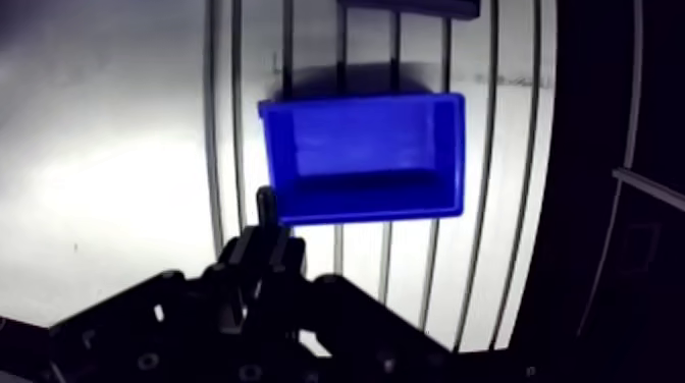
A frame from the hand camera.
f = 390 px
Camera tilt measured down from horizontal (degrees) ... 73°
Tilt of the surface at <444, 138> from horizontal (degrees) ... 90°
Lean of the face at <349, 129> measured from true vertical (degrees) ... 88°
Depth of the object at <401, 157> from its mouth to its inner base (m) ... 0.07 m
